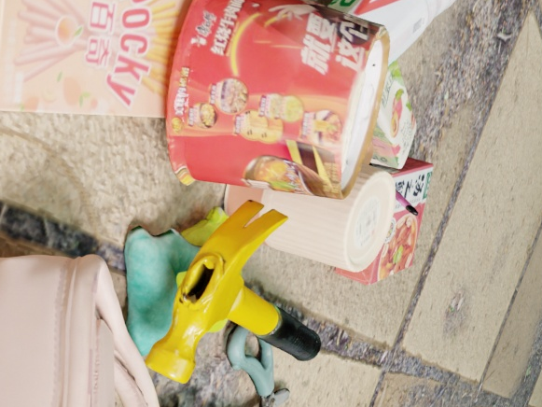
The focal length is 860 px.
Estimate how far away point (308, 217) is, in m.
0.617
